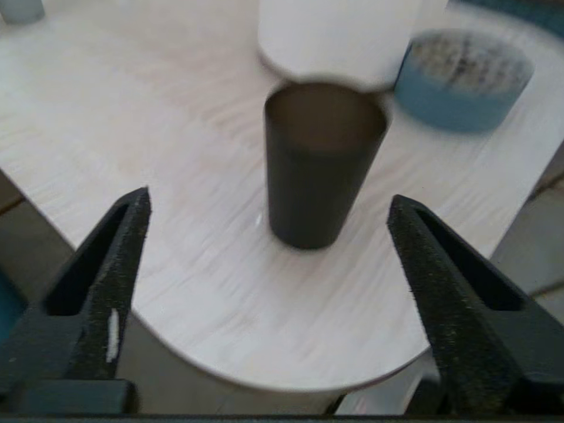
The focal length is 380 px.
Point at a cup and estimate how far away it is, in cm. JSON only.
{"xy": [319, 161], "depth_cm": 22.2}
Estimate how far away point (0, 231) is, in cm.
128.0
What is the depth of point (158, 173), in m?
0.37
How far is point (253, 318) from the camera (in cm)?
27.0
